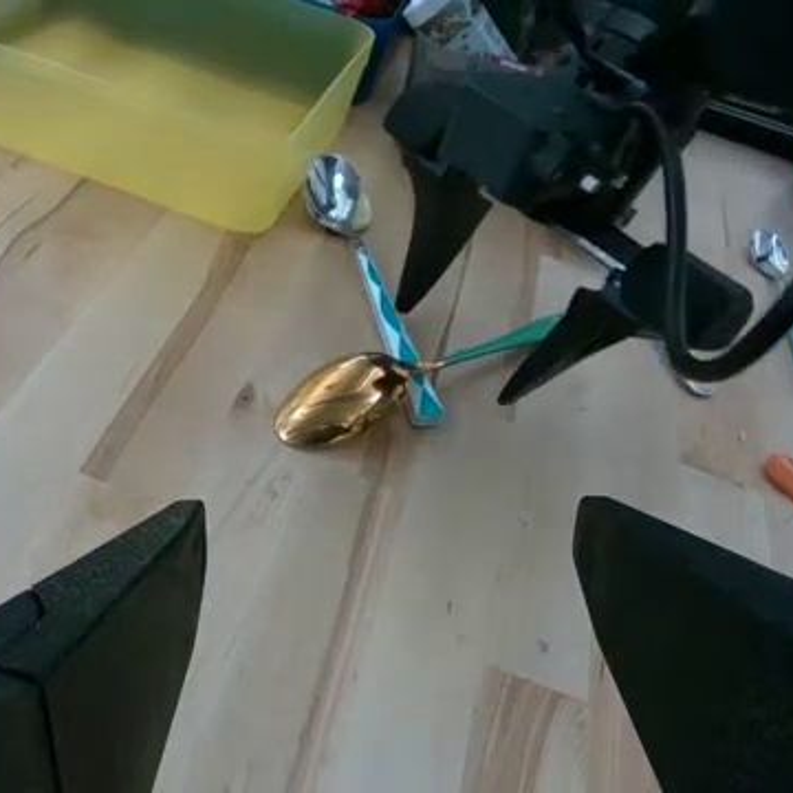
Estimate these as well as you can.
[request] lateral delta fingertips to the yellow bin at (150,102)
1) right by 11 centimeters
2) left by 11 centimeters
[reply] 2
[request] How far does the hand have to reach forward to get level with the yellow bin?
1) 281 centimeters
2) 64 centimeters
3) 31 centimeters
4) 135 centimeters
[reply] 3
